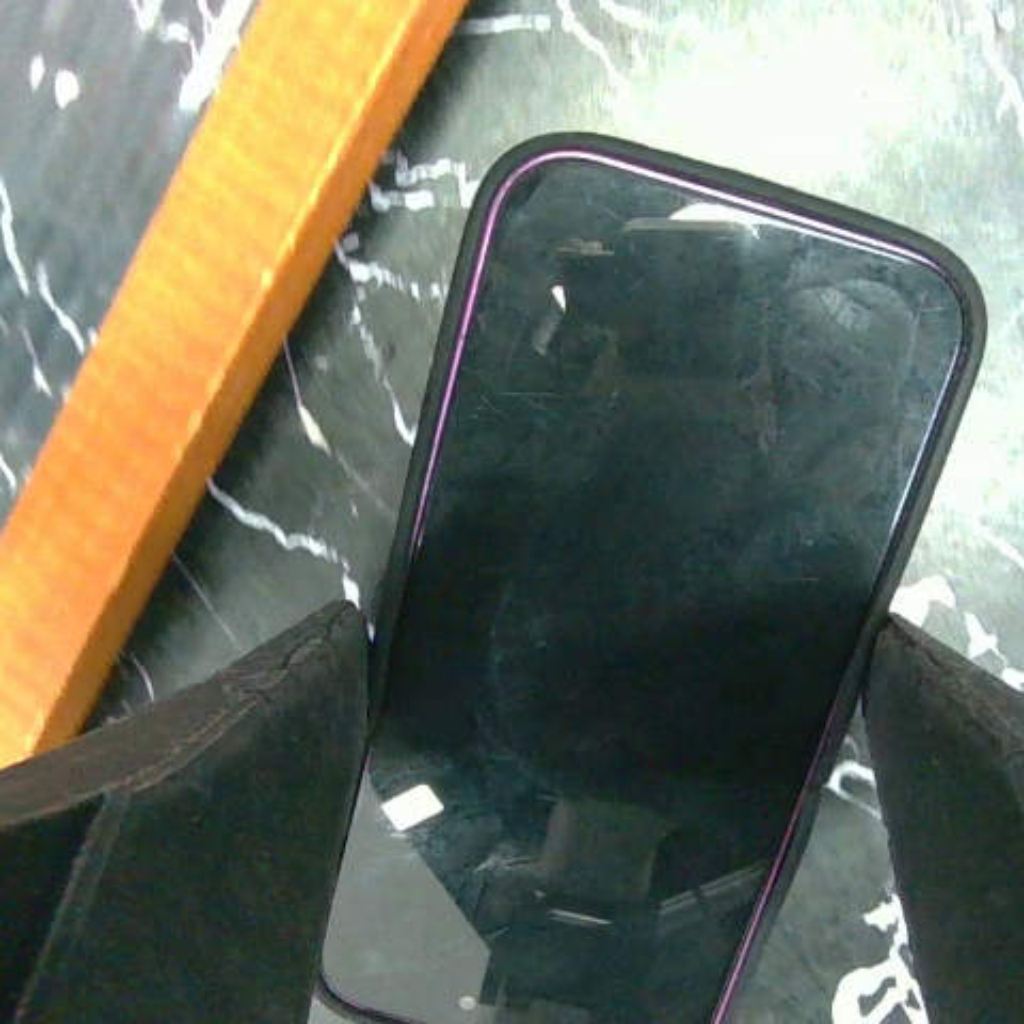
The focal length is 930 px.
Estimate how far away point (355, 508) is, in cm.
15.0
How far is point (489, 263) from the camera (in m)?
0.129
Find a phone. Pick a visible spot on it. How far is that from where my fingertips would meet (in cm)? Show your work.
Where the fingertips would meet: at (617, 631), depth ≈ 14.9 cm
Phone: at (662, 513), depth ≈ 13.7 cm
Ahead = object depth - fingertip depth = 13.7 - 14.9 = -1.2 cm
Right of the fingertips ≈ 0.7 cm
Down from the fingertips ≈ -1.9 cm
Total distance = √(ahead² + right² + down²) = √((-1.2)² + 0.7² + (-1.9)²) = 2.4 cm
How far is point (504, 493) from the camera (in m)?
0.137
